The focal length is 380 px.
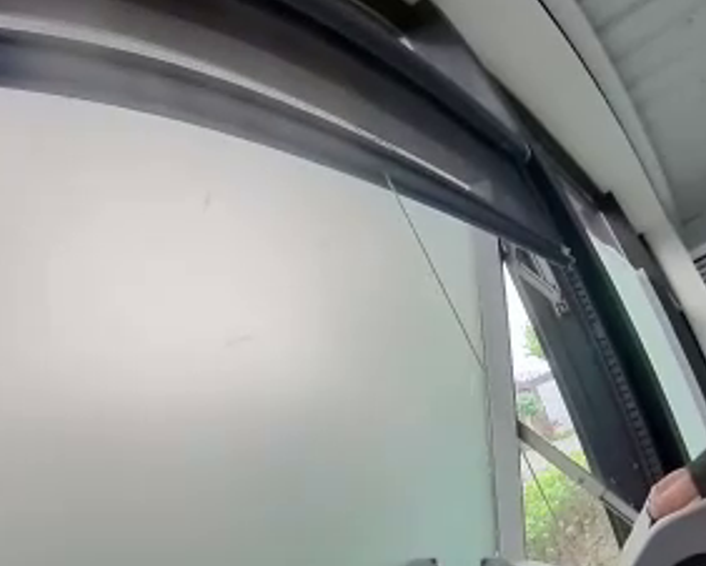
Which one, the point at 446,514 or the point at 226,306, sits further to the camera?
the point at 446,514

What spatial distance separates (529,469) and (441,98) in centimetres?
62.2

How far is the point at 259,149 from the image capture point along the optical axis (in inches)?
18.48

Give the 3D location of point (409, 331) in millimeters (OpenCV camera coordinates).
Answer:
(80, 69, 546)

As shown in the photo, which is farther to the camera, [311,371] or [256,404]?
[311,371]

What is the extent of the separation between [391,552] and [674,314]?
90.71 inches

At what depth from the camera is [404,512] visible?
446 mm

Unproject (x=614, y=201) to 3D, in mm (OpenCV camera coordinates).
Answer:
(1640, -621, 2119)

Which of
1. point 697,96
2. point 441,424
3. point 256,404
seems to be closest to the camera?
point 256,404

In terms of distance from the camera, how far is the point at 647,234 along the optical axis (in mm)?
2657

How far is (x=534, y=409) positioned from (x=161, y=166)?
640mm

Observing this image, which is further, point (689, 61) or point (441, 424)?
point (689, 61)

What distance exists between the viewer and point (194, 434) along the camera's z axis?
34.3 cm

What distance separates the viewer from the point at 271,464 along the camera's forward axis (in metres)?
0.373

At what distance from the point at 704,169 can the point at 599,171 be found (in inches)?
58.57

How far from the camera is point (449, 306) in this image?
2.015 ft

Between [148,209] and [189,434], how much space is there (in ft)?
0.710

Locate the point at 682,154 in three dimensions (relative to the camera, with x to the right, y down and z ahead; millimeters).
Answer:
(2303, -1125, 2155)

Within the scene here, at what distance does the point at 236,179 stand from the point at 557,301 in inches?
19.78

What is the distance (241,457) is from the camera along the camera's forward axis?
14.14 inches

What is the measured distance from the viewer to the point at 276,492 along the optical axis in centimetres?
36.6

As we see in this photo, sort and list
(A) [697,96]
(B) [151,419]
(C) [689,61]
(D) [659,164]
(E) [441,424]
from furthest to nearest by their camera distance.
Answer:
1. (D) [659,164]
2. (A) [697,96]
3. (C) [689,61]
4. (E) [441,424]
5. (B) [151,419]

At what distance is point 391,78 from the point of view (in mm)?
490
